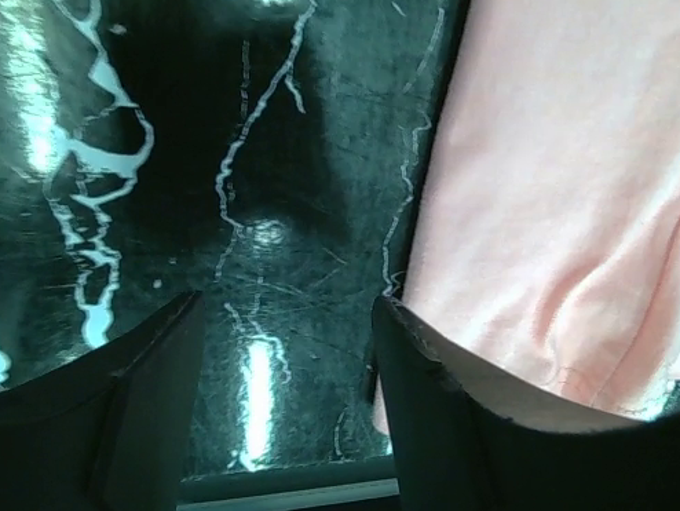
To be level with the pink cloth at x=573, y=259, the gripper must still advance 3.2 cm.
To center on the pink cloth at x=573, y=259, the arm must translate right.
